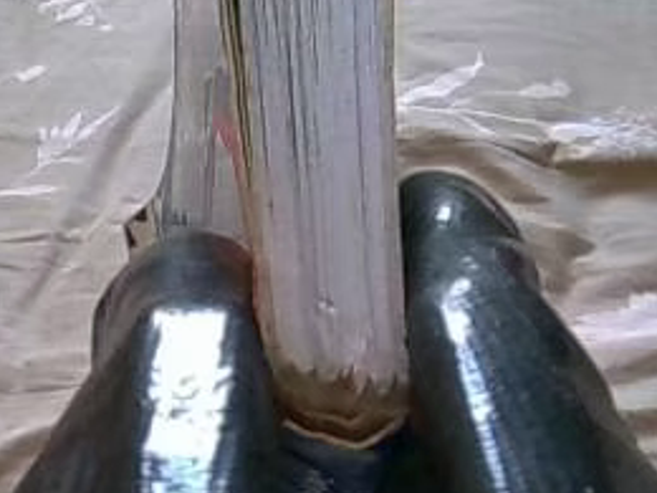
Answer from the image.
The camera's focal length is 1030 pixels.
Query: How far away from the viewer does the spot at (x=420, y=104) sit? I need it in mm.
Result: 652 millimetres
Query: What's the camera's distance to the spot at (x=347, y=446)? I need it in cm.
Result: 6.9 centimetres
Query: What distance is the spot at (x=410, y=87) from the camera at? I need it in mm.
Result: 668 millimetres
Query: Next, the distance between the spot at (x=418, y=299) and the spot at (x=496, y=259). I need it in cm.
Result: 0.7 centimetres
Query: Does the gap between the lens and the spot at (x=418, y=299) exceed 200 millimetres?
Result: no
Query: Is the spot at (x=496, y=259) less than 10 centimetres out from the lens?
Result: yes
